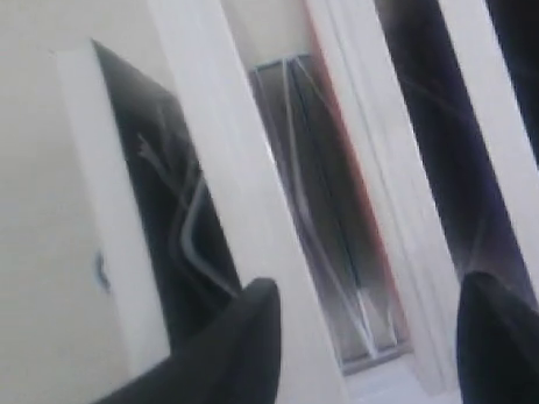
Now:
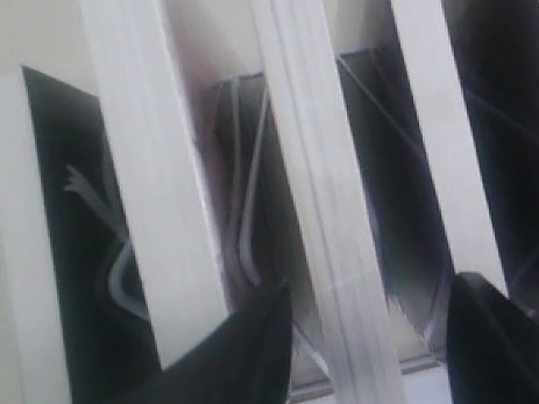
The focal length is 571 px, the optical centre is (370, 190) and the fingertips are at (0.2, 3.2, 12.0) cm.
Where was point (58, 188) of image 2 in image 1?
[134, 154]
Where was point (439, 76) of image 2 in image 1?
[484, 49]
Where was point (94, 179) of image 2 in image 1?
[155, 145]
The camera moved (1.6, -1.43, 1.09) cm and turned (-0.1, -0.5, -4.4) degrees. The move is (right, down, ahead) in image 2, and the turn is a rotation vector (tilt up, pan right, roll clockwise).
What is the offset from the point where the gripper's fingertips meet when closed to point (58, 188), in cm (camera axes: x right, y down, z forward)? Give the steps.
Same point in image 1: (134, 154)
Lens distortion: small
Without the rotation = (134, 154) rotated by (0.1, 0.5, 4.4) degrees = (143, 135)
Parallax in x = 143 - 58 = 85 px
Pixels from centre = 143 - 370 = -227 px
Depth = (focal length * move right - pixels from centre * move ahead) / parallax = (571 * 1.6 - (-227) * 1.09) / 85 = (913.6 - (-247.43)) / 85 = 1161.03 / 85 = 13.7 cm
Right of the camera = (x - centre x) * depth / focal length = (58 - 370) * 13.7 / 571 = -7.5 cm
Down from the camera = (y - centre y) * depth / focal length = (188 - 190) * 13.7 / 571 = 0.0 cm
Offset = (right, down, depth) - fingertips = (-7.5, 0.0, 13.7) - (0.2, 3.2, 12.0) = (-7.7, -3.2, 1.7) cm
Between the fingers? no
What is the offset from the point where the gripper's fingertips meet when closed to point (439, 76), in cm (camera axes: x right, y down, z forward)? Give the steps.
Same point in image 1: (484, 49)
Lens distortion: small
Without the rotation = (484, 49) rotated by (0.1, 0.5, 4.4) degrees = (500, 57)
Parallax in x = 500 - 439 = 61 px
Pixels from centre = 500 - 370 = 130 px
Depth = (focal length * move right - pixels from centre * move ahead) / parallax = (571 * 1.6 - 130 * 1.09) / 61 = (913.6 - 141.7) / 61 = 771.9 / 61 = 12.7 cm
Right of the camera = (x - centre x) * depth / focal length = (439 - 370) * 12.7 / 571 = 1.5 cm
Down from the camera = (y - centre y) * depth / focal length = (76 - 190) * 12.7 / 571 = -2.5 cm
Offset = (right, down, depth) - fingertips = (1.5, -2.5, 12.7) - (0.2, 3.2, 12.0) = (1.3, -5.7, 0.7) cm
Between the fingers? no
